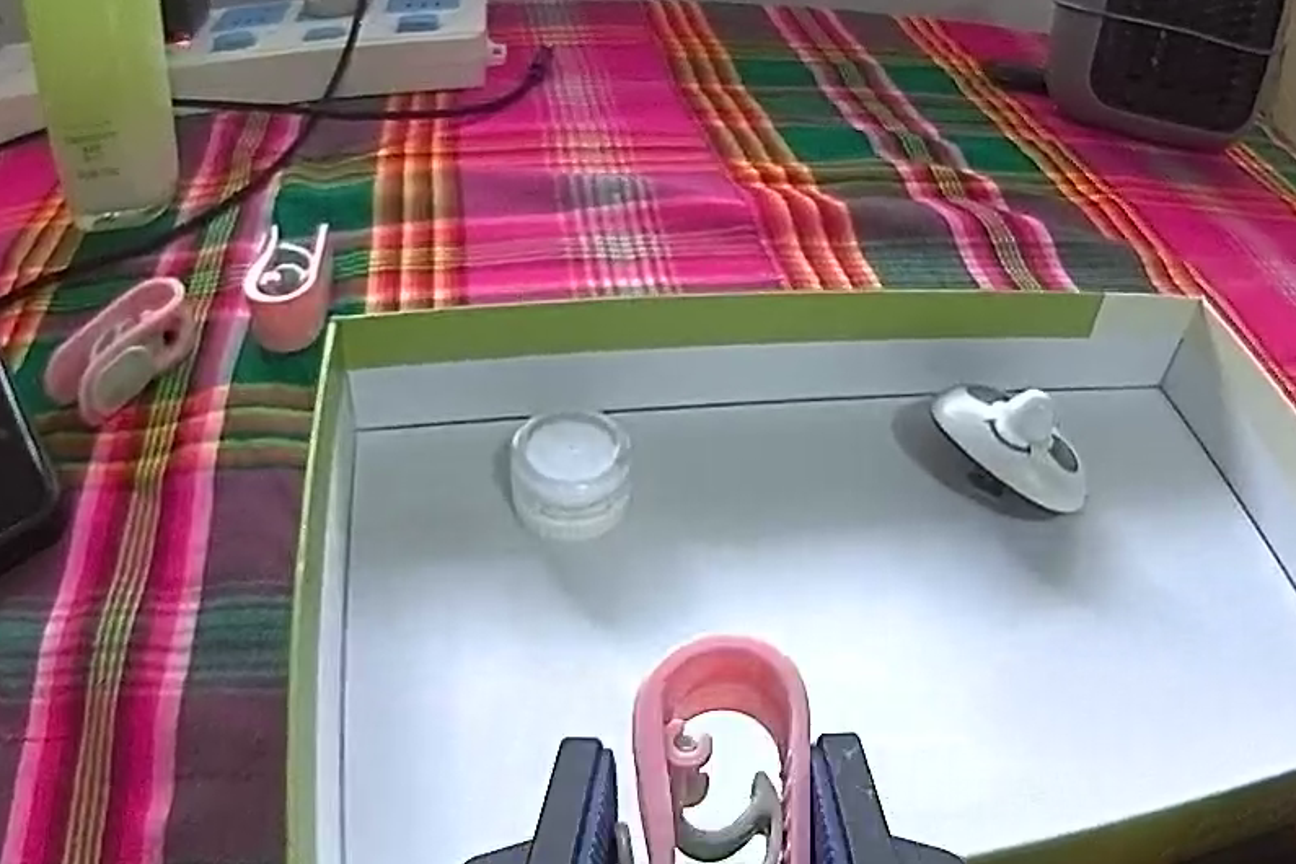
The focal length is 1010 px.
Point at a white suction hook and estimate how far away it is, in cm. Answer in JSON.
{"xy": [1009, 447], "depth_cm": 22.9}
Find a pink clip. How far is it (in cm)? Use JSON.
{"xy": [726, 665], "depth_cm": 12.2}
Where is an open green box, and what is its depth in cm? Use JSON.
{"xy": [706, 323], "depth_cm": 24.1}
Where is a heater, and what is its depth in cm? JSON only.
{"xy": [1169, 5], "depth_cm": 38.5}
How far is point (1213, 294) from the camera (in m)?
0.336
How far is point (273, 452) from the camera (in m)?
0.233
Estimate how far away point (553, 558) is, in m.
0.220
